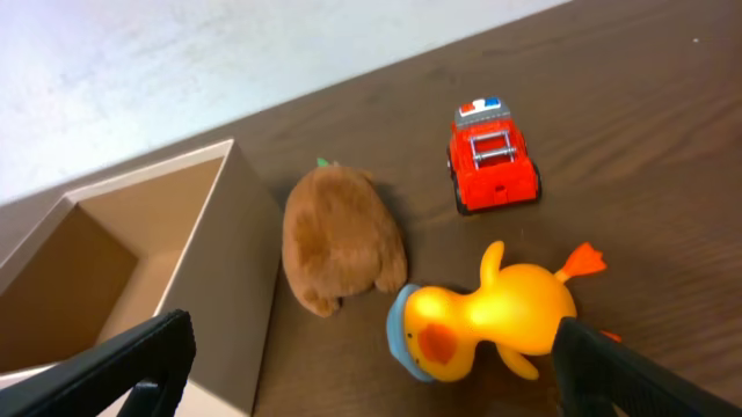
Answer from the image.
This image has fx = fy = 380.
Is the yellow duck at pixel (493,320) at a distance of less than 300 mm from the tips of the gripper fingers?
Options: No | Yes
Yes
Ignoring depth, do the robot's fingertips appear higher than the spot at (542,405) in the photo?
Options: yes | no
yes
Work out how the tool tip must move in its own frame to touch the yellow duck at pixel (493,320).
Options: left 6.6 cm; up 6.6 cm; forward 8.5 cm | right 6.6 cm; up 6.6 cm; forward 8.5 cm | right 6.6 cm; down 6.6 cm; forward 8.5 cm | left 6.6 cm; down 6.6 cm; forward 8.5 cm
right 6.6 cm; down 6.6 cm; forward 8.5 cm
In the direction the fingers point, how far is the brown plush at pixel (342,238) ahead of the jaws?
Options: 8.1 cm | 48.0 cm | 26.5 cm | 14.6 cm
14.6 cm
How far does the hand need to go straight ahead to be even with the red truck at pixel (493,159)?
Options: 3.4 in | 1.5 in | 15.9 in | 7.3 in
7.3 in
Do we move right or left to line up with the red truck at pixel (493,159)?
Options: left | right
right
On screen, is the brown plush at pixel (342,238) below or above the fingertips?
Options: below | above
above
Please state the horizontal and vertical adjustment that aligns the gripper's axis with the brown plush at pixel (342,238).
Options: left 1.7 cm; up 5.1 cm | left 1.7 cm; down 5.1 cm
left 1.7 cm; down 5.1 cm
